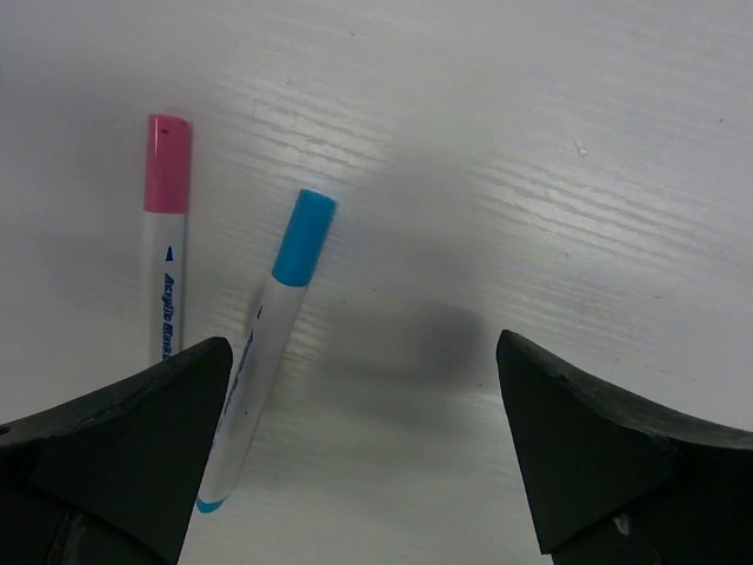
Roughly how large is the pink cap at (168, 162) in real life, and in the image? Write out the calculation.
Physical size: about 3.0 cm
Edges: (165, 211), (171, 115)
Size in the image = sqrt((171 - 165)^2 + (211 - 115)^2) = 96 px
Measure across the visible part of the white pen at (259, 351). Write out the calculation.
Physical size: about 1.3 cm
Edges: (245, 347), (280, 359)
Size in the image = sqrt((280 - 245)^2 + (359 - 347)^2) = 37 px
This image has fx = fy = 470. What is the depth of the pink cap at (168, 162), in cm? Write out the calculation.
Depth = focal length * physical size / size in the image = 470 * 3.0 / 96 = 14.7 cm
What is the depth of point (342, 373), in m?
0.165
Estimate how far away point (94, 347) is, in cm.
16.3
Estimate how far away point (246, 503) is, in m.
0.175
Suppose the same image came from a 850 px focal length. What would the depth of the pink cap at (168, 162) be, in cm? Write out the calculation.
Depth = focal length * physical size / size in the image = 850 * 3.0 / 96 = 26.6 cm
